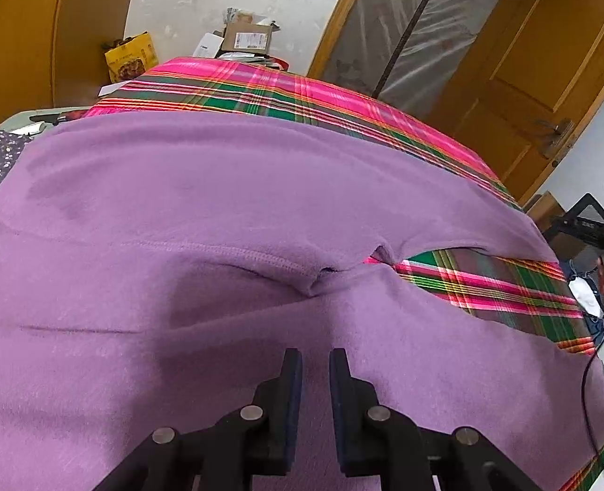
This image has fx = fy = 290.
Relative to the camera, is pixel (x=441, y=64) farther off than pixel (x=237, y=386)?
Yes.
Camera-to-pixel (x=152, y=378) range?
Approximately 10.4 cm.
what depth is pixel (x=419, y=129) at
Approximately 54.5 cm.
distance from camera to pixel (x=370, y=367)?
Approximately 13.7 cm.
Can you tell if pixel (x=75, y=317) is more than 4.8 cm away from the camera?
Yes.
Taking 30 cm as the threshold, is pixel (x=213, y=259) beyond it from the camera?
No.
